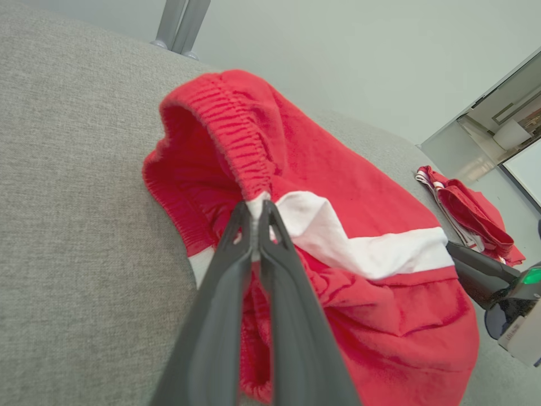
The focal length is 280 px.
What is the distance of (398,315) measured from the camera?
0.558 feet

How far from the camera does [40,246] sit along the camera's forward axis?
0.370ft

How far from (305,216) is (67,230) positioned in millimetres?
113

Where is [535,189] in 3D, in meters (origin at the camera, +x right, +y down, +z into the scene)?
(3.006, -0.152, 3.236)

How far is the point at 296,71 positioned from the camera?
26.95 inches

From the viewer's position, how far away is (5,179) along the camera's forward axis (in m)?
0.12

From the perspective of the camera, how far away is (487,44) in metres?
0.79

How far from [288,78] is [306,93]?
0.259 ft

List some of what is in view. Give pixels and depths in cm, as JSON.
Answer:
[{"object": "waistband", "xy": [236, 129], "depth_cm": 9.3}]

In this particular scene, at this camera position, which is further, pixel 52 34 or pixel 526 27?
pixel 526 27

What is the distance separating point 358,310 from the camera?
0.15 metres

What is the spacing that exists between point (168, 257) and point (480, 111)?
15.519ft

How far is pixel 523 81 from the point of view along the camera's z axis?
340.9 centimetres

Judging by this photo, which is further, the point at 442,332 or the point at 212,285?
the point at 442,332

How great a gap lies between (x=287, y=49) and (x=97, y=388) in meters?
0.69

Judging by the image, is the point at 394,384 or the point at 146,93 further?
the point at 146,93

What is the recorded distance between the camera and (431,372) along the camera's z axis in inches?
6.52

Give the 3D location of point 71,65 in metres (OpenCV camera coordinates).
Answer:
(-0.146, -0.102, 0.183)
